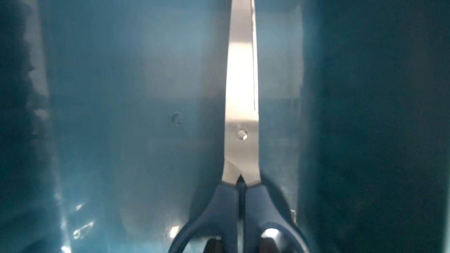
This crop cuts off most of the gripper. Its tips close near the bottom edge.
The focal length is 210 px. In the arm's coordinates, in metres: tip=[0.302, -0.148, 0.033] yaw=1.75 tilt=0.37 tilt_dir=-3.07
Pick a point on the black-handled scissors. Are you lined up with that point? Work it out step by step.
Black-handled scissors: pixel (218, 219)
Spot straight below the gripper: (237, 248)
Error right in the image: about -0.008 m
Error up in the image: about 0.019 m
Image right, in the arm's axes = (cos(yaw), sin(yaw)) = (cos(1.75), sin(1.75)) = (-0.178, 0.984)
Image up, in the arm's axes = (-sin(yaw), cos(yaw)) = (-0.984, -0.178)
Move = error right * image right + error up * image up = -0.008 * (-0.178, 0.984) + 0.019 * (-0.984, -0.178) = (-0.017, -0.011) m
Goal = tip + move = (0.302, -0.148) + (-0.017, -0.011) = (0.285, -0.159) m
Distance to move = sqrt((-0.017)^2 + (-0.011)^2) = 0.02025 m
Lined up (within 0.02 m)? 0.02025 >= 0.02, so no
